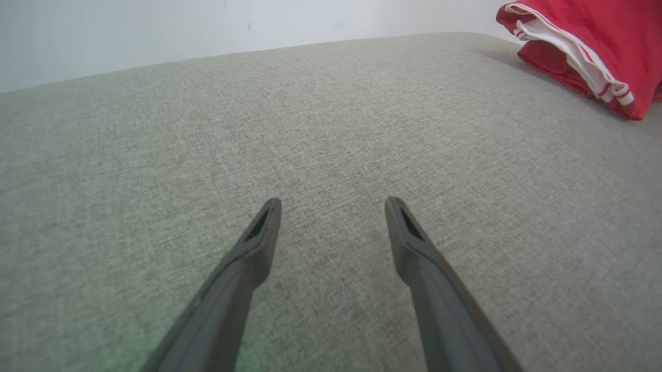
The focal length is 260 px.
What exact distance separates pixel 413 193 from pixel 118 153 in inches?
6.06

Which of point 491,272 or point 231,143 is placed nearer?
point 491,272

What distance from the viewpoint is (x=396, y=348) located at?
0.083m

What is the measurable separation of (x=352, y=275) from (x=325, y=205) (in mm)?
36

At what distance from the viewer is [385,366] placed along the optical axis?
79 millimetres

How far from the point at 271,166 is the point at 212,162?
0.099 feet

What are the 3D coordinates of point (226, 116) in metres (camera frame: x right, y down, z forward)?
(-0.067, -0.045, 0.168)

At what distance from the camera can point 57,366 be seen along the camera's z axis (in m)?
0.065

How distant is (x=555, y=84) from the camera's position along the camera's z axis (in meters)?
0.292

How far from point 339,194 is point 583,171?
6.88 inches

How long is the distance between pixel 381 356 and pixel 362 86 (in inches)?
8.07

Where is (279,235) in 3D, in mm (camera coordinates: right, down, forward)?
(-22, 21, 107)

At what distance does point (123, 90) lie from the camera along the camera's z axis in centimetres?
18.9

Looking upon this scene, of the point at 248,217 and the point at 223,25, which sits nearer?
the point at 248,217

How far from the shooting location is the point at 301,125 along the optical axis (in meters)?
0.170

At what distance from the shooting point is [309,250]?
0.339 feet

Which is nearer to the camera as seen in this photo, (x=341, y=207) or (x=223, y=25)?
(x=341, y=207)

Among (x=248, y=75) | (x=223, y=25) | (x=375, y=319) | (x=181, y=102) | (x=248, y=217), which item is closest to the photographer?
(x=375, y=319)

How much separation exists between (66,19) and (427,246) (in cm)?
47.0

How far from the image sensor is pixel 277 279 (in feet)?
0.305

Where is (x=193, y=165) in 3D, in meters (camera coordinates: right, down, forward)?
(-0.069, -0.010, 0.130)

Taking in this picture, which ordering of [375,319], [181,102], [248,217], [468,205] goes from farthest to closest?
[181,102], [468,205], [248,217], [375,319]

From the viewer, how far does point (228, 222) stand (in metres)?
0.107
